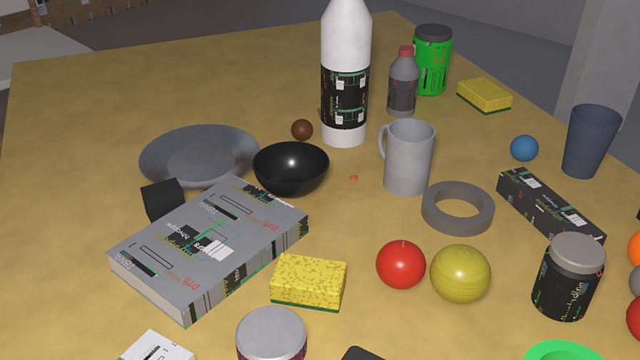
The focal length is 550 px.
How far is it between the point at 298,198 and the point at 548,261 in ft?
1.315

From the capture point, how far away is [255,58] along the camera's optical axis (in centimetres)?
136.5

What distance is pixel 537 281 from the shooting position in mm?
701

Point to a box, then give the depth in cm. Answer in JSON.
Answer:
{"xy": [543, 206], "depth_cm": 82.7}

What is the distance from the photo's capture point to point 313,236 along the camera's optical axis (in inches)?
32.67

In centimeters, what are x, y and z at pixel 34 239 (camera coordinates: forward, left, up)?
(82.2, 43.0, -9.0)

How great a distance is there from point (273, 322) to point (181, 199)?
289 mm

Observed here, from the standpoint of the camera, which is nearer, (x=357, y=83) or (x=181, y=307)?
(x=181, y=307)

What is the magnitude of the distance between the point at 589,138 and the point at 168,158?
726mm

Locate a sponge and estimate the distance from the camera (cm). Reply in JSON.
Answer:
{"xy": [484, 96], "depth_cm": 113.3}

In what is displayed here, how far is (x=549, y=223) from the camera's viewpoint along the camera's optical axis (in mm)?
812

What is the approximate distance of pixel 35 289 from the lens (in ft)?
2.433

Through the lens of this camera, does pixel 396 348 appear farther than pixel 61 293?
No

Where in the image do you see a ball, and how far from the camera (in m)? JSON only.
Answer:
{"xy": [524, 148], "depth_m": 0.961}

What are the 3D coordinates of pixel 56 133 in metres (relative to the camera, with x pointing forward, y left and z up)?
(1.070, 0.516, 0.090)

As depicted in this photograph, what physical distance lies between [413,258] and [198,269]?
28.4 cm

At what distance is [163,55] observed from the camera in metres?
1.379

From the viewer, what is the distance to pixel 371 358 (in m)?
0.639

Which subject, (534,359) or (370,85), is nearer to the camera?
(534,359)

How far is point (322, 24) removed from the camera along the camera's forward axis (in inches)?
36.16
